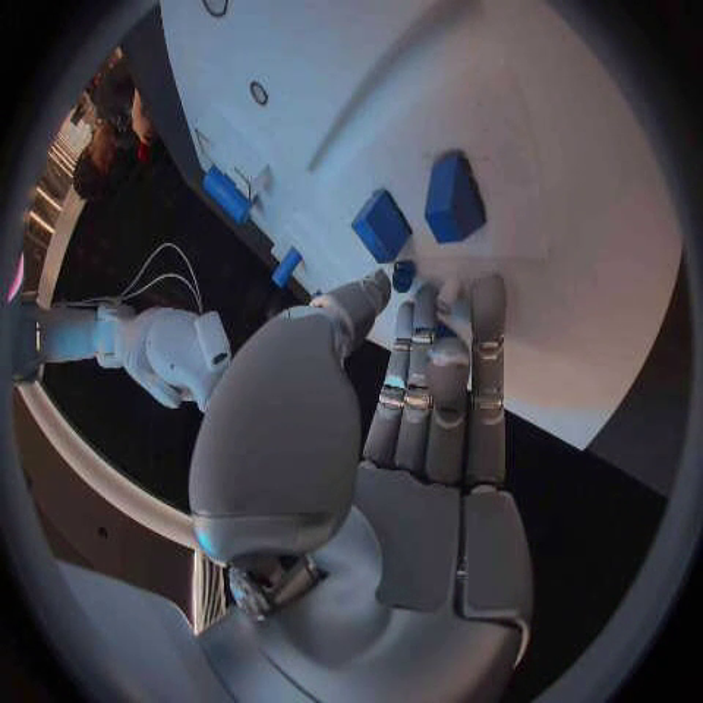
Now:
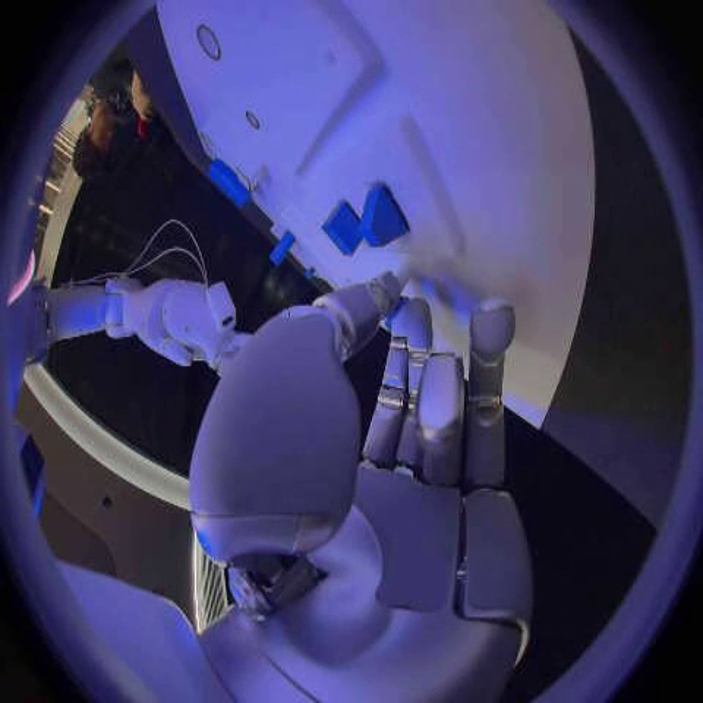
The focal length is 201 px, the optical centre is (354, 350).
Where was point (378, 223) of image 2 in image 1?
[459, 206]
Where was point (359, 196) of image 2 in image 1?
[414, 177]
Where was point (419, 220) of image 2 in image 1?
[502, 209]
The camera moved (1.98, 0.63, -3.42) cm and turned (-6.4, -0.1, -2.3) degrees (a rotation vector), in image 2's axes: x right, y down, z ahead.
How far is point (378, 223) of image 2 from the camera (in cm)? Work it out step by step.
Match in image 1: (459, 206)
Lens distortion: too large to triangulate
Estimated depth: about 7.5 cm
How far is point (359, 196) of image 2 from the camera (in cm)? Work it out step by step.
Match in image 1: (414, 177)
Lens distortion: too large to triangulate
Estimated depth: about 9.0 cm
